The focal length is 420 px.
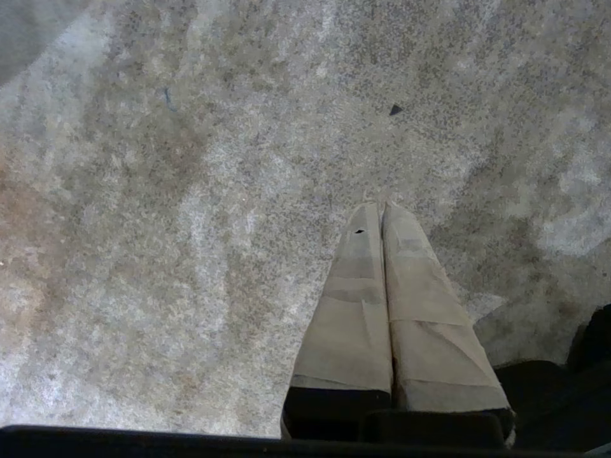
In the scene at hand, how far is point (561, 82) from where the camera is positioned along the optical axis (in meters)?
0.420

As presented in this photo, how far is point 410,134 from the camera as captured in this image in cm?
45.1

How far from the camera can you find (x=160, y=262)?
0.522 meters

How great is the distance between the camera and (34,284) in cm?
55.2

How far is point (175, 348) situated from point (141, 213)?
18.1 cm

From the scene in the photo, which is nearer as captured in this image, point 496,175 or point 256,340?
point 496,175

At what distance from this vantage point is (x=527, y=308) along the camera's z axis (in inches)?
19.18

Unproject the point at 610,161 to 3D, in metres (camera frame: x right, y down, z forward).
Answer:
(0.340, -0.076, 0.433)

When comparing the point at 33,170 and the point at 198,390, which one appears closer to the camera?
the point at 33,170

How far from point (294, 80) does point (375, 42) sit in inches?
3.71

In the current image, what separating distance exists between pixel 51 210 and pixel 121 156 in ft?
0.379

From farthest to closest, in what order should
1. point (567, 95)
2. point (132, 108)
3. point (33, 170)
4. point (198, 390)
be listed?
point (198, 390)
point (33, 170)
point (132, 108)
point (567, 95)

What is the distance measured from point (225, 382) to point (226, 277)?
14.9 cm

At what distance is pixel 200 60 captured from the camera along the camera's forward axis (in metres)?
0.457

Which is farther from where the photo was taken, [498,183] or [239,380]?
[239,380]

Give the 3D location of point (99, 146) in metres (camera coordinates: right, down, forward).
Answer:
(-0.234, -0.094, 0.494)

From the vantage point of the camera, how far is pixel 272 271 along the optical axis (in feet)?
1.670

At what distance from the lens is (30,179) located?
51.6cm

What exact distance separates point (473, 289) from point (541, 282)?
3.27 inches

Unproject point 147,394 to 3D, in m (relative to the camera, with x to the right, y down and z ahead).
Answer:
(-0.212, 0.223, 0.573)

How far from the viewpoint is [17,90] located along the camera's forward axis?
19.29 inches

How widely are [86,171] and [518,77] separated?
0.495 meters

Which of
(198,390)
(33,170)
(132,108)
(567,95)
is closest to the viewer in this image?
(567,95)
